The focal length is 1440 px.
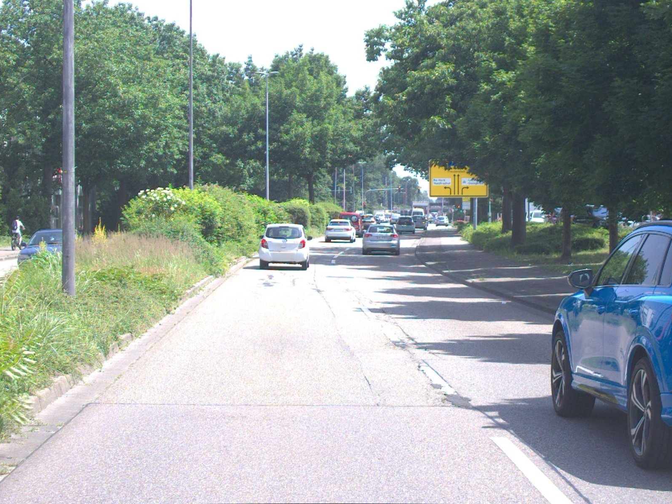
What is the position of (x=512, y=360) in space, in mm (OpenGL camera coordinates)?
(2163, -1325, -17665)

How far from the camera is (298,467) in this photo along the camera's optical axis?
928 cm

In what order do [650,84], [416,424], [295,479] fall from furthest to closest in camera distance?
[650,84] > [416,424] > [295,479]

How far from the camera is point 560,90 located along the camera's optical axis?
94.1 feet

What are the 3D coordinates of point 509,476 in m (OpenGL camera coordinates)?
(1.09, -1.40, -9.08)

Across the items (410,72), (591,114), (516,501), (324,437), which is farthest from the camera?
(410,72)

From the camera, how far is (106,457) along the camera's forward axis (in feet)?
31.5

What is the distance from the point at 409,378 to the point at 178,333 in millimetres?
6248

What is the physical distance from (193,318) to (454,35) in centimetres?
3428

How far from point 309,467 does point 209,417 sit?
254 centimetres

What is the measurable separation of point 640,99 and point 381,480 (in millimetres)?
19417

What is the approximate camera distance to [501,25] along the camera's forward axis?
54.2 m

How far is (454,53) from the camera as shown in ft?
179

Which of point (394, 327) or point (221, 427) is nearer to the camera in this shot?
point (221, 427)

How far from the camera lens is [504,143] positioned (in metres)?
45.7

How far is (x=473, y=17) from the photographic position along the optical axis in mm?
56920

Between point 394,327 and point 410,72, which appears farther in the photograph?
point 410,72

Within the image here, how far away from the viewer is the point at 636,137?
91.4 feet

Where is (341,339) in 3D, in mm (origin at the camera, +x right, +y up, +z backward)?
(82, -1223, -20326)

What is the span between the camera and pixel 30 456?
9644 mm

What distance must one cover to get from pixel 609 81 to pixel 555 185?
56.0 feet

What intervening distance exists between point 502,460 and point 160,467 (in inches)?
90.0

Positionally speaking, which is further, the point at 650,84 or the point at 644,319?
the point at 650,84
